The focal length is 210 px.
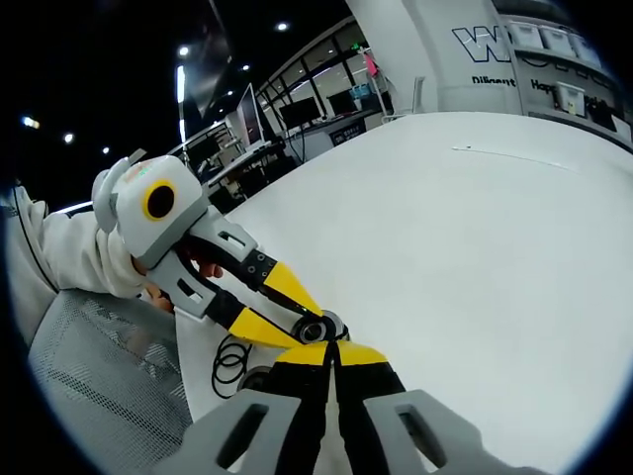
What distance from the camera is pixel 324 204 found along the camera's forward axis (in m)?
0.336

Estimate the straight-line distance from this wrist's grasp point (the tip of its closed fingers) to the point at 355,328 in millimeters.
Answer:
28

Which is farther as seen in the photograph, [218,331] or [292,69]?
[292,69]

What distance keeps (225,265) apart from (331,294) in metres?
0.095

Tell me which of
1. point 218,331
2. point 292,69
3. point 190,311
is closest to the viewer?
point 190,311

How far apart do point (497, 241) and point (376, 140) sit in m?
0.552

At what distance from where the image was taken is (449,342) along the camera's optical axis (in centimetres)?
10.7

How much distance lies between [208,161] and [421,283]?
4090 millimetres

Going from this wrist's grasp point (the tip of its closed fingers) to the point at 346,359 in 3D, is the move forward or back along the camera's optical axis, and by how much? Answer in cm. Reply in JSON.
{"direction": "back", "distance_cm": 4.2}

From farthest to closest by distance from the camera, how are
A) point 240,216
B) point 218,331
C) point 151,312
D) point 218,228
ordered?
1. point 240,216
2. point 151,312
3. point 218,331
4. point 218,228

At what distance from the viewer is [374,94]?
203.1 centimetres

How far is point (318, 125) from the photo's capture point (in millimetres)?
2205

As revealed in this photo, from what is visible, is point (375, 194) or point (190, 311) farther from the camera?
point (375, 194)

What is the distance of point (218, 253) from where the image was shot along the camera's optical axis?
150 millimetres

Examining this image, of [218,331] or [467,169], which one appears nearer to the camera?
[218,331]

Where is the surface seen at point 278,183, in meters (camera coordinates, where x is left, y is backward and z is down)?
(0.137, -0.574, -0.172)

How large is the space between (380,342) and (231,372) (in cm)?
13.0

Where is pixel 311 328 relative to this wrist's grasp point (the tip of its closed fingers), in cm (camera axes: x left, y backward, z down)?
(1.4, -1.1, -0.3)

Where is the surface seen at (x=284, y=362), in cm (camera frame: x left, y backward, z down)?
(1.8, -7.9, 5.1)

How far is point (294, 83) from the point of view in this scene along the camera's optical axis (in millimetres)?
3595

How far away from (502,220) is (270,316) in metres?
0.256

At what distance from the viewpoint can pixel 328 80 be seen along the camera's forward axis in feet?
10.227

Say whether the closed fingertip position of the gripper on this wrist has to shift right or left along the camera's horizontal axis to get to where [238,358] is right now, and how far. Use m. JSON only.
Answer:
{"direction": "left", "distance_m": 0.082}

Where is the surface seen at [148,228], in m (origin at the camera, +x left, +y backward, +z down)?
(0.119, -0.103, -0.010)

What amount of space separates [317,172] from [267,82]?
197.04 inches

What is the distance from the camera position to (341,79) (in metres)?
2.934

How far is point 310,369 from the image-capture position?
0.075m
